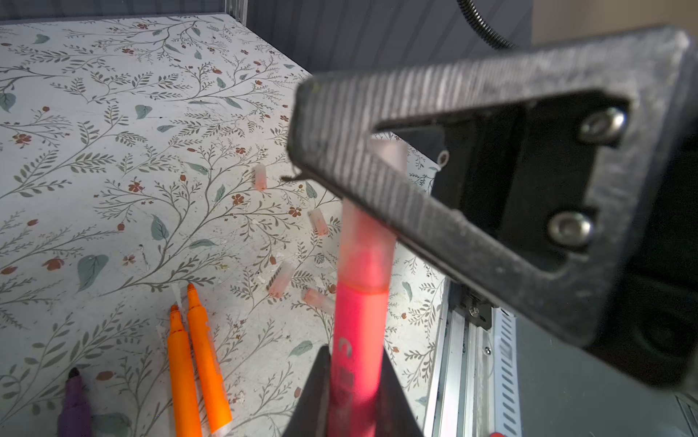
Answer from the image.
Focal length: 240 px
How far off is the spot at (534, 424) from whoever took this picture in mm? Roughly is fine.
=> 310
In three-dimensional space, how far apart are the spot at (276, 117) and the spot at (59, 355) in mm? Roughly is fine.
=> 393
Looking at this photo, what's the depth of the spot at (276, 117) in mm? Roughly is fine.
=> 455
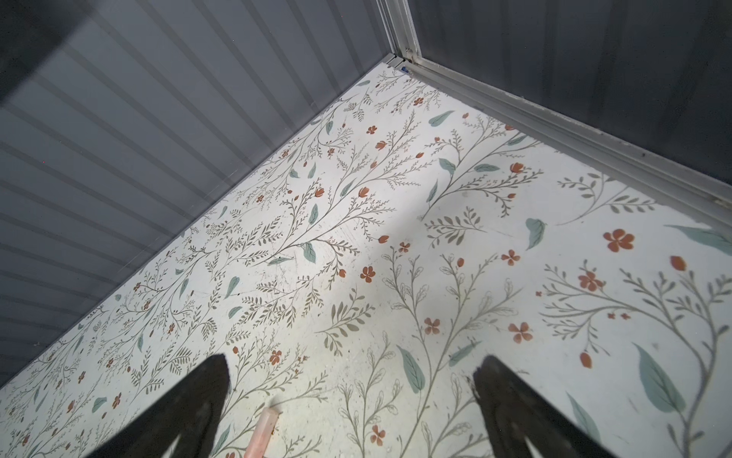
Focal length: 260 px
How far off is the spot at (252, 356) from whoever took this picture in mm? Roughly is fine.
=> 284
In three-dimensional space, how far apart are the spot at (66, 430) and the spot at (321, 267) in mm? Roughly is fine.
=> 456
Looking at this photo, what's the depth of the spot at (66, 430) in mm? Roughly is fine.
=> 374
